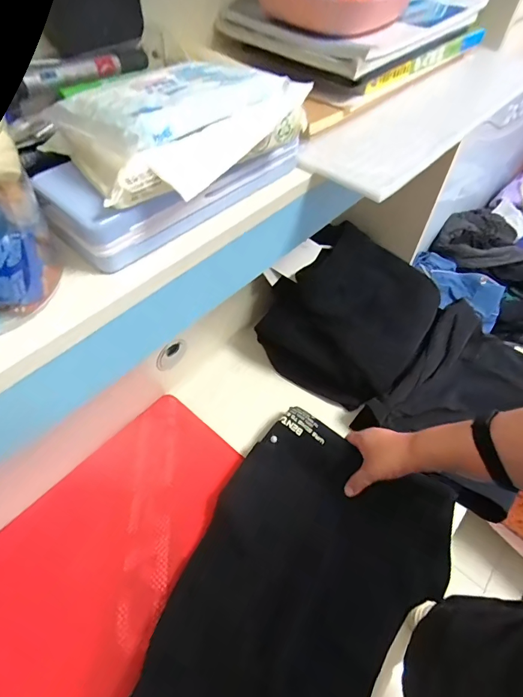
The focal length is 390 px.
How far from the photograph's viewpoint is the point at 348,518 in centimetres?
62.8

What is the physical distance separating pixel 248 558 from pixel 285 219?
19.88 inches

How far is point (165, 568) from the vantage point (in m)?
0.58

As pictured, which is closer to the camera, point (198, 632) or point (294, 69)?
point (294, 69)

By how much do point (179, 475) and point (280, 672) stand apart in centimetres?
30.5

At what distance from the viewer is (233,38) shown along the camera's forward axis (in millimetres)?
434

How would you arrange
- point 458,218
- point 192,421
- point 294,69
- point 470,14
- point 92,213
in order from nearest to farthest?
point 92,213 → point 294,69 → point 470,14 → point 192,421 → point 458,218

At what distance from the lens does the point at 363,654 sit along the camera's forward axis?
53.9 centimetres

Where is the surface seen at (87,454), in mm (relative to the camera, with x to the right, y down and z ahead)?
(-313, 192, 704)

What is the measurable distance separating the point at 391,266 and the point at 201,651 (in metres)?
0.72

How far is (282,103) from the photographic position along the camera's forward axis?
272 mm

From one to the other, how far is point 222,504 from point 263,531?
0.08m

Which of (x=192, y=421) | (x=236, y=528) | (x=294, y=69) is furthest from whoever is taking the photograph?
(x=192, y=421)

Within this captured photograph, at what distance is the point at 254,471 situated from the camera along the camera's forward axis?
65.8 centimetres

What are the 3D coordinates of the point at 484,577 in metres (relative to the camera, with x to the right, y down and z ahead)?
(0.725, 0.743, 1.267)

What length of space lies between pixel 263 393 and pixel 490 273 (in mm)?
777

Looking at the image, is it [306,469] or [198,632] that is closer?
[198,632]

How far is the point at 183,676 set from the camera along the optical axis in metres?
0.49

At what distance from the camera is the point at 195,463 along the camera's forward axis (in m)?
0.67

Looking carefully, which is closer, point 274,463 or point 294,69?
point 294,69

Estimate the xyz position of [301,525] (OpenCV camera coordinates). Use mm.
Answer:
(64, 286, 630)

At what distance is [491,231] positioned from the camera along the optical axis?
1177 millimetres

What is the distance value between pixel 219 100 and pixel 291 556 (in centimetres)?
60.7
